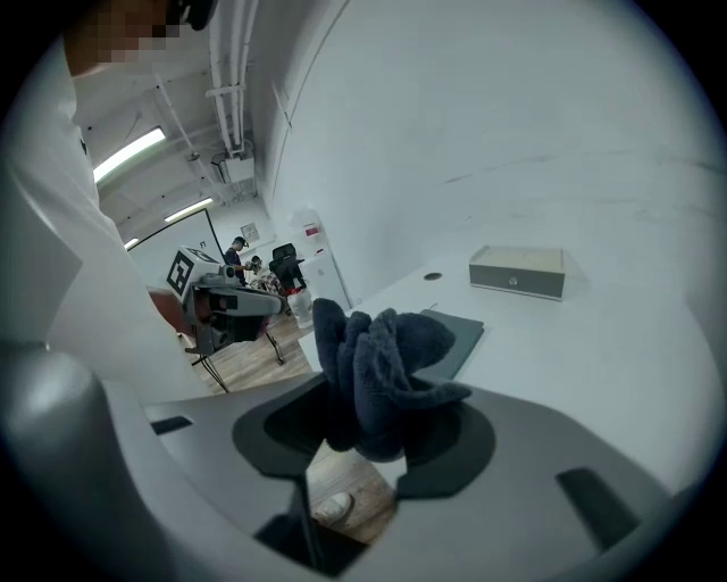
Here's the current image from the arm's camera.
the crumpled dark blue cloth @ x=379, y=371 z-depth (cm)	7.6
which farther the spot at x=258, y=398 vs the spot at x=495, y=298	spot at x=495, y=298
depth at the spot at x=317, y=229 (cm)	152.1
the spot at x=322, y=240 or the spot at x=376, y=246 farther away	spot at x=322, y=240
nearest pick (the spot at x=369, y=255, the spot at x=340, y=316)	spot at x=340, y=316
